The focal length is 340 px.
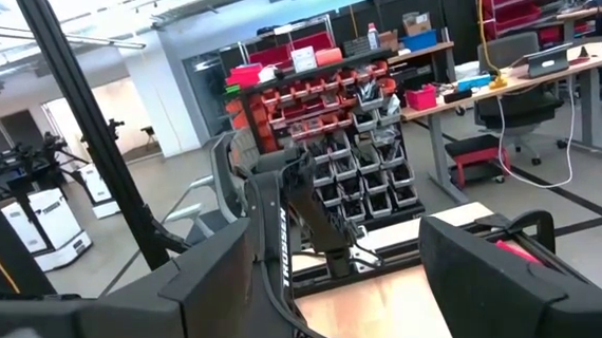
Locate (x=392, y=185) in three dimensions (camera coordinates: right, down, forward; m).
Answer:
(0.629, 0.113, 2.354)

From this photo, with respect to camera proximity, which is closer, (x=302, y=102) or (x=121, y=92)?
(x=302, y=102)

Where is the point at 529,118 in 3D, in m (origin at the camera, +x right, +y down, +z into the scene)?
(1.728, -0.379, 2.566)

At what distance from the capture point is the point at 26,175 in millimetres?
3616

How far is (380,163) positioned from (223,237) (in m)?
2.271

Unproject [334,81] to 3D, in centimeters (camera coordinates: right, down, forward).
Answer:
(21.2, -55.5, 218.8)

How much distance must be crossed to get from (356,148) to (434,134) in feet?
2.487

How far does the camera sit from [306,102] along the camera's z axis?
7.577ft

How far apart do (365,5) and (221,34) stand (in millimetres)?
2106

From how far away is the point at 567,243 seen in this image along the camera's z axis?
1757 mm

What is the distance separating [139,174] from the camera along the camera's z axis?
16.482ft

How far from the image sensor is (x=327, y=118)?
7.479 ft

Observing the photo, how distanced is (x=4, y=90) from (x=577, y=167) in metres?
6.303

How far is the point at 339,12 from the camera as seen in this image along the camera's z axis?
4.462 meters

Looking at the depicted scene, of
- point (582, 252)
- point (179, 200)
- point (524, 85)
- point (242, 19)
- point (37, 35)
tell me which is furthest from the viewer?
point (242, 19)

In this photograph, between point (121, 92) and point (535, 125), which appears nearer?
point (535, 125)

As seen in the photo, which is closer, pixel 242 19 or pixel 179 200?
pixel 179 200

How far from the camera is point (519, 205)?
2.203m

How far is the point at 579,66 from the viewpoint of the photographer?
6.946 feet

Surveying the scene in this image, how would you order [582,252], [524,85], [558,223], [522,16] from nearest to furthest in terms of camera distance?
[582,252], [558,223], [524,85], [522,16]

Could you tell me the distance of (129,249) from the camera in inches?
135.00

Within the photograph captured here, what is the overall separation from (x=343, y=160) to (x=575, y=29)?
125.79 inches

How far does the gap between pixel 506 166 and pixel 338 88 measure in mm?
1428
